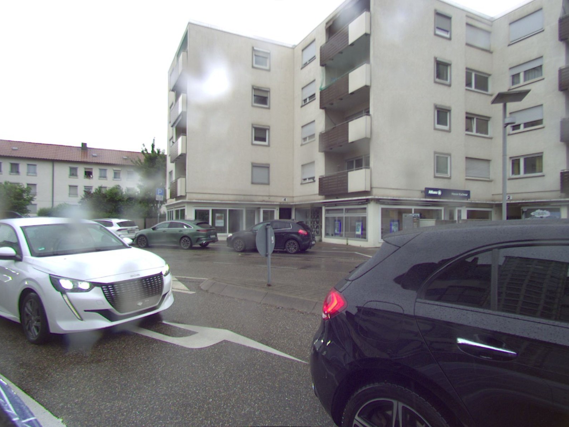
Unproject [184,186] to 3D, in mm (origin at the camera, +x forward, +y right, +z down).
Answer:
(23525, -6678, -1753)

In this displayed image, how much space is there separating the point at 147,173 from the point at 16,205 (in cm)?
1173

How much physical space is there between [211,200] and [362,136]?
36.1 ft

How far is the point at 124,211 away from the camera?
3632 cm

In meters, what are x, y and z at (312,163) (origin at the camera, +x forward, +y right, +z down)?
(24.64, 1.97, -3.37)

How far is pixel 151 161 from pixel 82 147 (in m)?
24.2

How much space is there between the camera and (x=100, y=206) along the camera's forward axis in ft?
117

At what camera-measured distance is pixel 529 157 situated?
21.3 metres

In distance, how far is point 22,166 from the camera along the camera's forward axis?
4769cm

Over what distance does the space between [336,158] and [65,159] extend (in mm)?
44166

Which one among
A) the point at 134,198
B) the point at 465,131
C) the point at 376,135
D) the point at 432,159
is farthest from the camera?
the point at 134,198

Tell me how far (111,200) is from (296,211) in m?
20.5

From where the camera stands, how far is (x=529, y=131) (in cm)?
2135

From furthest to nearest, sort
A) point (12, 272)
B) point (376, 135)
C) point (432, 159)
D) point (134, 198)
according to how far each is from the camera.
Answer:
point (134, 198), point (432, 159), point (376, 135), point (12, 272)

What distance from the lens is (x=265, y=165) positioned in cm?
2597

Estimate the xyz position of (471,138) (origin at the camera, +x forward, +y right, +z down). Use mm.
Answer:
(22446, 11770, -4594)

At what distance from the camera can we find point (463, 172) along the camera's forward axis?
867 inches

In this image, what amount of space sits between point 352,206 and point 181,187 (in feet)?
37.0

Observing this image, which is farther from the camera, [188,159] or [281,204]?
[281,204]

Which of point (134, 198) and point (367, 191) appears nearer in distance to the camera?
point (367, 191)

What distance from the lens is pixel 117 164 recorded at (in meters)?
53.4

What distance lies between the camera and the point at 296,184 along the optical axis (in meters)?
26.6

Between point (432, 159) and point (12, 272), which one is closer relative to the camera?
point (12, 272)
